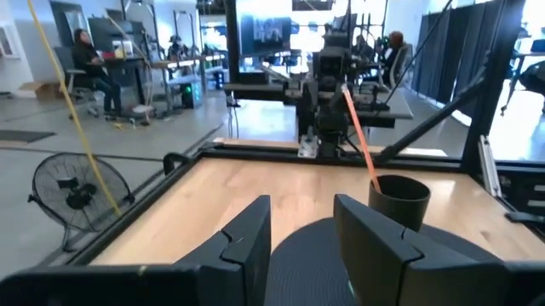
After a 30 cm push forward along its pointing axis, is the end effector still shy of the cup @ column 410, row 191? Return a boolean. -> false
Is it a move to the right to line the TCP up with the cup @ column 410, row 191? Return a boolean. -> true
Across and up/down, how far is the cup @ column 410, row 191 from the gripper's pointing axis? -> right: 18.2 cm / down: 12.7 cm
